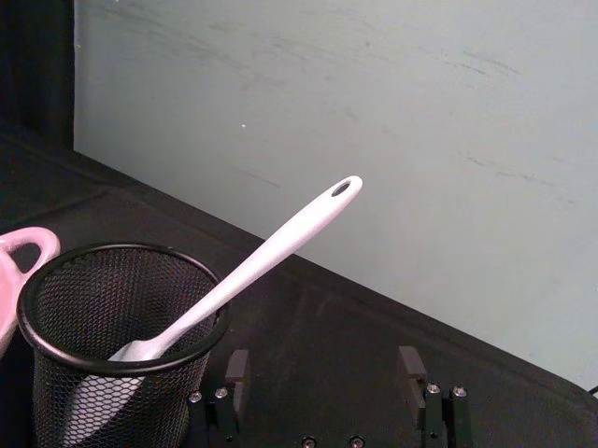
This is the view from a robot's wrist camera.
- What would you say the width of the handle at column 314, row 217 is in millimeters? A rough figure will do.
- Roughly 12mm.
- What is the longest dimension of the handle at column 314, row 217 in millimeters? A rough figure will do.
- That's around 134mm.
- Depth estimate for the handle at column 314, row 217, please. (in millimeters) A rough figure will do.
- Its depth is about 177mm.
